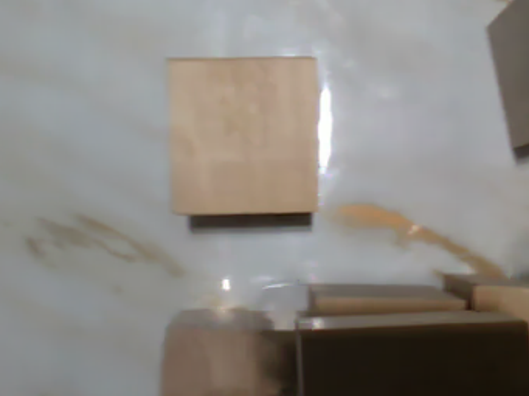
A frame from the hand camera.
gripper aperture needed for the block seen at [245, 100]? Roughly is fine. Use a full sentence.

The block seen at [245, 100] has a width of 55 millimetres.

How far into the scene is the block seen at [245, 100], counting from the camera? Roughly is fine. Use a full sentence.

The block seen at [245, 100] appears at a camera distance of 269 millimetres.

